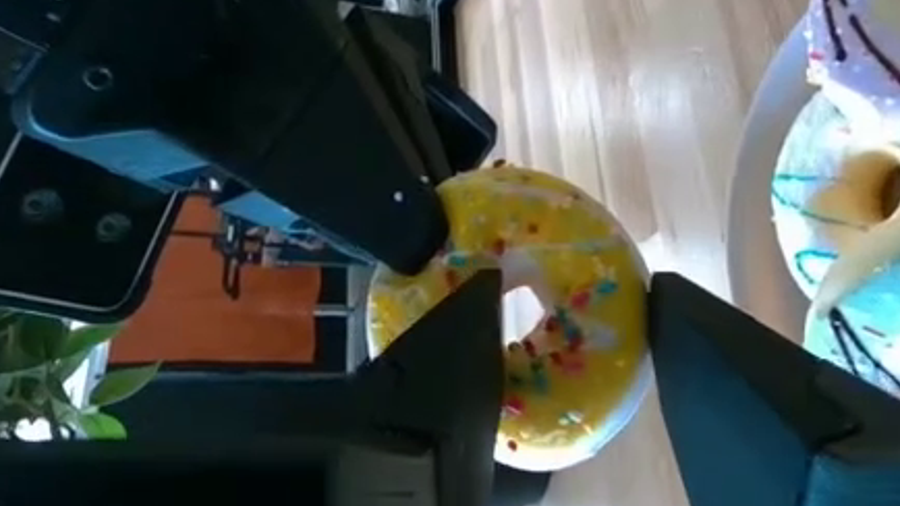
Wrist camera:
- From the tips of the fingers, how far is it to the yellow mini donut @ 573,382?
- 13 millimeters
